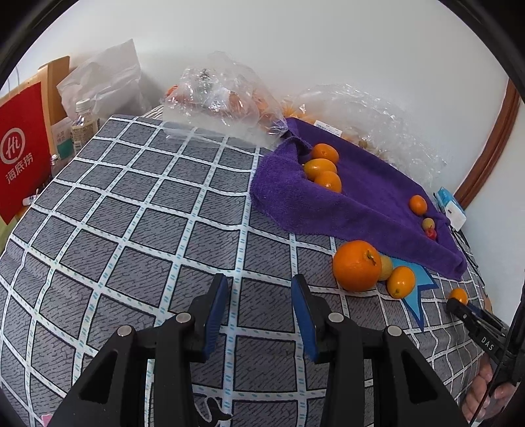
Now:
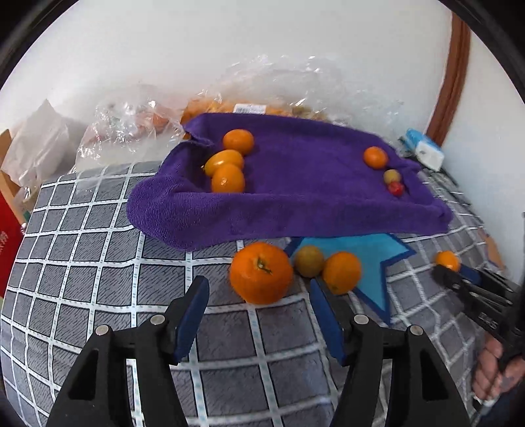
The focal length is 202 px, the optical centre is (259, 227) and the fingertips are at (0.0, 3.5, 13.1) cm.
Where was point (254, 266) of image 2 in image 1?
[364, 257]
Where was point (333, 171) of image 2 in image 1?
[390, 206]
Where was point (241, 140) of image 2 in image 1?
[331, 155]
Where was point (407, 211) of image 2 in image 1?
[441, 252]
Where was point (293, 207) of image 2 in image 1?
[379, 224]
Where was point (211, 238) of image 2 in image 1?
[315, 228]
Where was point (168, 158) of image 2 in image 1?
[283, 146]
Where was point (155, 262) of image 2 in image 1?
[262, 233]
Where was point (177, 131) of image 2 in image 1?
[278, 124]
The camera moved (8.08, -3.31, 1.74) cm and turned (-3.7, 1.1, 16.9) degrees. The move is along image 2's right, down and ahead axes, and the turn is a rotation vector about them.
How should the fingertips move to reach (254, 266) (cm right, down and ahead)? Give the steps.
Match in image 1: (364, 257)
Lens distortion: too large to triangulate
Depth ≈ 11.9 cm
Right of the camera = (x − centre x) × depth / focal length = (254 − 259) × 11.9 / 202 = -0.3 cm
Down from the camera = (y − centre y) × depth / focal length = (266 − 227) × 11.9 / 202 = 2.3 cm
From the fingertips = (right, down, depth) − fingertips = (-0.3, 2.3, 11.9) − (0.0, 3.5, 13.1) = (-0.3, -1.2, -1.2) cm
Would closing now pinch that exact spot? maybe
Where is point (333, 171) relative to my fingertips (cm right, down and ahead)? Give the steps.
Match in image 1: (390, 206)
Lens distortion: too large to triangulate
Depth ≈ 25.3 cm
Right of the camera ≈ 10.1 cm
Down from the camera ≈ -7.7 cm
From the fingertips = (right, down, depth) − fingertips = (10.1, -7.7, 25.3) − (0.0, 3.5, 13.1) = (10.1, -11.2, 12.2) cm
Would closing now pinch that exact spot? no
